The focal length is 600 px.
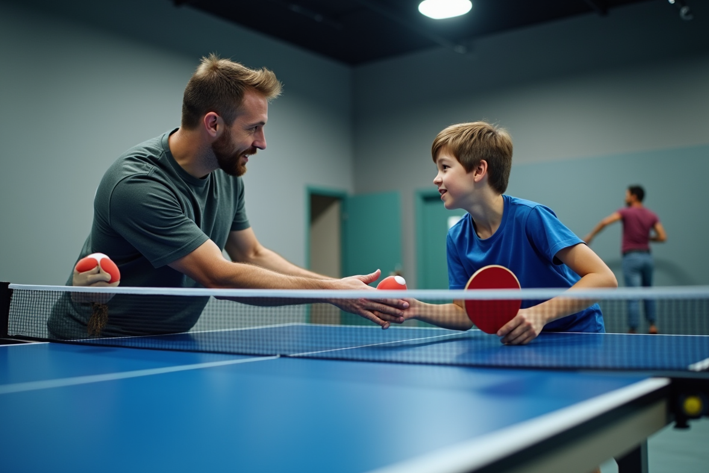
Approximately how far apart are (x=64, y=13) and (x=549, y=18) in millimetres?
5676

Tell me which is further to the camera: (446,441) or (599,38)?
(599,38)

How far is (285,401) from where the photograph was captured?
1.19 meters

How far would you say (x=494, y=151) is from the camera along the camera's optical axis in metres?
2.58

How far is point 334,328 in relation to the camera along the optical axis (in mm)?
3079

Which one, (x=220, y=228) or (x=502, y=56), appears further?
(x=502, y=56)

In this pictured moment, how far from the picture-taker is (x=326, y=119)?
8.94m

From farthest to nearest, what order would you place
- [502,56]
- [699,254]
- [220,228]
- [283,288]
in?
[502,56] → [699,254] → [220,228] → [283,288]

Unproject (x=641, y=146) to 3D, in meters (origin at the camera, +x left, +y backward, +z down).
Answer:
(-3.46, -7.21, -1.08)

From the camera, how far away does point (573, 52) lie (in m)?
7.65

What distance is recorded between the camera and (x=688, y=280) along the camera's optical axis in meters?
6.84

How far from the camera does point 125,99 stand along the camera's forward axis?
631 cm

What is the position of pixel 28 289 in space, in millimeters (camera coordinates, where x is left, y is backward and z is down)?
(1389, -2541, 226)

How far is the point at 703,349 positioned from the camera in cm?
168

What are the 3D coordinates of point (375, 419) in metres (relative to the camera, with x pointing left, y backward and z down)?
(-0.04, -1.04, 0.32)

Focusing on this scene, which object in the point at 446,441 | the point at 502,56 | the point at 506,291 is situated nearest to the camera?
the point at 446,441

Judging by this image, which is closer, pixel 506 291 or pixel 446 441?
pixel 446 441

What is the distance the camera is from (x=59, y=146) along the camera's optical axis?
570 centimetres

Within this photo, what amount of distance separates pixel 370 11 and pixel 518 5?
1787 mm

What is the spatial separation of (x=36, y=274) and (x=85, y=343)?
3.71 meters

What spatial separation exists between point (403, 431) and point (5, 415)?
30.3 inches

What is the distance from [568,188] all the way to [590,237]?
692 mm

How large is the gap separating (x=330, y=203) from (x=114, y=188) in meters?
7.14
